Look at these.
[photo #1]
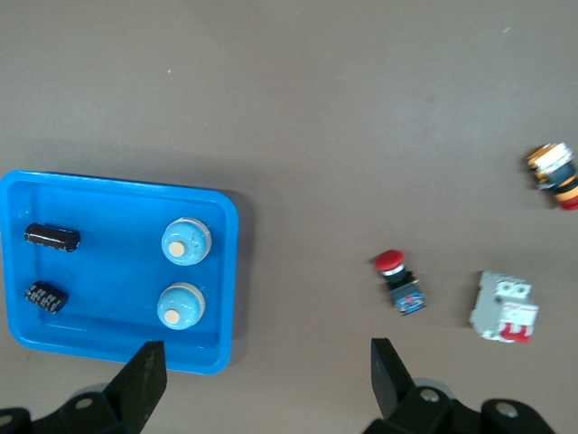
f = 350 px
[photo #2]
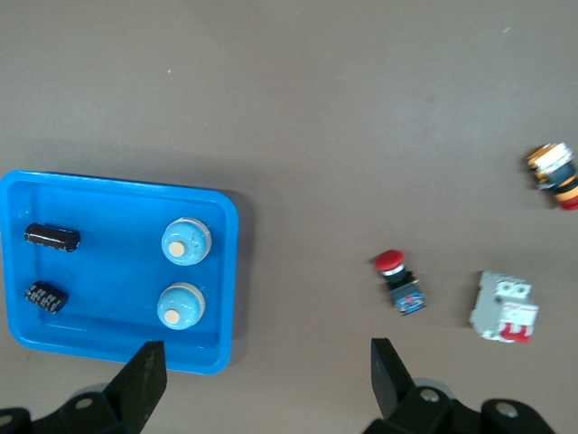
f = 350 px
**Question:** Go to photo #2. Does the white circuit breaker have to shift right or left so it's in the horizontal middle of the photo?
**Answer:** Left.

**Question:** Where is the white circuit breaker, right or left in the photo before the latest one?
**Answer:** Right.

